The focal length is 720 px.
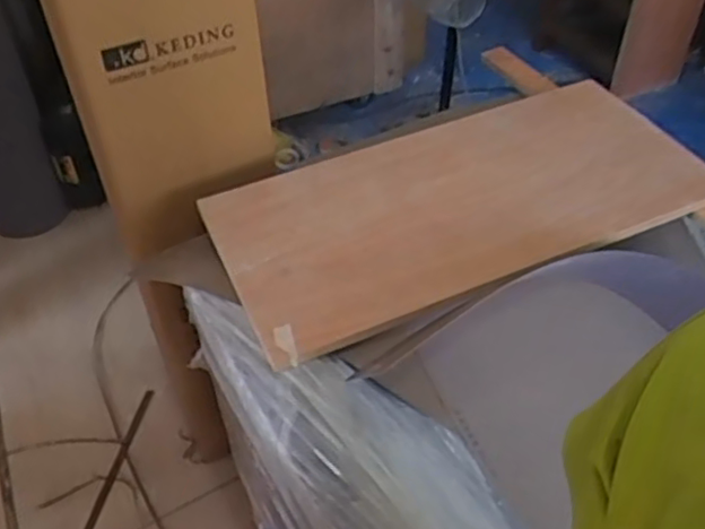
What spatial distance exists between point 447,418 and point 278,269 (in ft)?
0.987

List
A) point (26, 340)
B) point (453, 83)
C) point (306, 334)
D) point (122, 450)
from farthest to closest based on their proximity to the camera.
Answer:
point (453, 83)
point (26, 340)
point (122, 450)
point (306, 334)

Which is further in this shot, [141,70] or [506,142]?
[506,142]

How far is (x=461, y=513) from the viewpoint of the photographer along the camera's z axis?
2.658 ft

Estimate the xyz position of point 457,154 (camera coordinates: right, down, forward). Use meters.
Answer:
(0.167, -0.176, 1.149)

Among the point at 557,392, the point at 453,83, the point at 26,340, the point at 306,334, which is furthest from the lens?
the point at 453,83

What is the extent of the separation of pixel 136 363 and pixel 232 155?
33.08 inches

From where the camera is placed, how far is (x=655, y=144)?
1.185 meters

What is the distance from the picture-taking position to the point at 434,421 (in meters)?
0.936

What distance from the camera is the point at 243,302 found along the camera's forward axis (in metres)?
0.937

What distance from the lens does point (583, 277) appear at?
1065mm

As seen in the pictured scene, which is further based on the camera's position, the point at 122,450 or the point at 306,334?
the point at 122,450

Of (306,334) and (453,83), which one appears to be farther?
(453,83)

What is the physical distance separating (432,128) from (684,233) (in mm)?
436

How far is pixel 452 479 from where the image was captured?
0.864 m

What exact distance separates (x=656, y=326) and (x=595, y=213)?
0.786 ft

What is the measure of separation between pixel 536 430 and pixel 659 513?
726 mm

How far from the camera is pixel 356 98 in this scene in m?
2.483

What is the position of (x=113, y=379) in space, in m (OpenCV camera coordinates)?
(-0.586, 0.281, 1.760)

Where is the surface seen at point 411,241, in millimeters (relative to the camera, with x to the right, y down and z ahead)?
(84, -33, 1014)

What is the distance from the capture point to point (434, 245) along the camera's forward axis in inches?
39.79

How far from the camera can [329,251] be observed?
996 millimetres

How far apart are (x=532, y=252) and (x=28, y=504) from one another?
1.183 m
